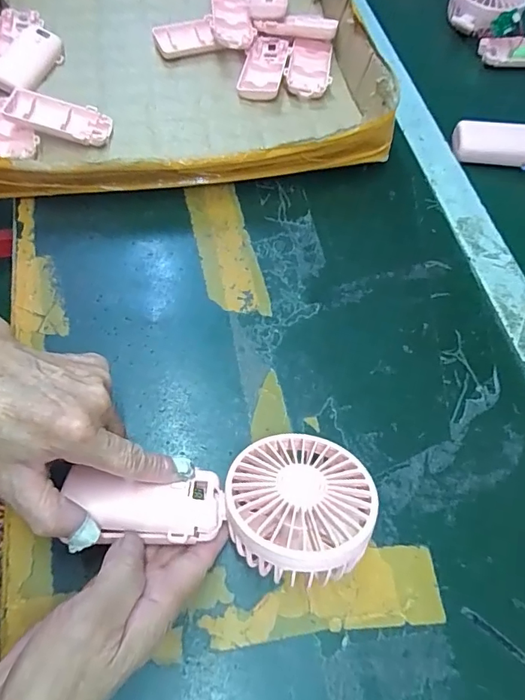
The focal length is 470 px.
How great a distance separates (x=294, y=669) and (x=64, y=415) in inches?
7.97

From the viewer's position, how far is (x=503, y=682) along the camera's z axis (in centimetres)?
29.9

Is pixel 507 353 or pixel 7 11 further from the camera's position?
pixel 7 11

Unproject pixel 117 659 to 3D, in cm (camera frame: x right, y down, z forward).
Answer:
(-6.4, 13.4, 20.8)

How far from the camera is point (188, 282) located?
39.9cm

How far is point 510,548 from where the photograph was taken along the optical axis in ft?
1.098

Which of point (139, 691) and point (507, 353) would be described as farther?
point (507, 353)

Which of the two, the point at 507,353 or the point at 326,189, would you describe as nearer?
the point at 507,353

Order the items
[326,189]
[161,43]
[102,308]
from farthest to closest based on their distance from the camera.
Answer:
[161,43], [326,189], [102,308]

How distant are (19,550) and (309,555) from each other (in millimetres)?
184

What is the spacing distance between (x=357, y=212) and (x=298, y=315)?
0.445ft

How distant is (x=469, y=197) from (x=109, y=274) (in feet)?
1.154

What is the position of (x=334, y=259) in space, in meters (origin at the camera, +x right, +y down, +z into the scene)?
(0.064, -0.083, 0.423)

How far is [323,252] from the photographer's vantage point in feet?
1.400

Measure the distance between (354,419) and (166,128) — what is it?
347 mm

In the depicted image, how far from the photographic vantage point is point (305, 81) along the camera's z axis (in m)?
0.516

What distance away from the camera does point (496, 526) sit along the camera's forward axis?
0.339 meters

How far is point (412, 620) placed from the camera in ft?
1.006

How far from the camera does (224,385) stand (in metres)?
0.359

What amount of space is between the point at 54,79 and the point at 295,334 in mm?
402

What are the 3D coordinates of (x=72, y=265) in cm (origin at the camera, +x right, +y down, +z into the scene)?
(-16.5, -7.4, 39.5)

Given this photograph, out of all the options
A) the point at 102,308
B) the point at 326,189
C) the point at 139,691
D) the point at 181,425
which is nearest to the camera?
the point at 139,691

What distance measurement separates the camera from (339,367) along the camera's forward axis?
0.376 m
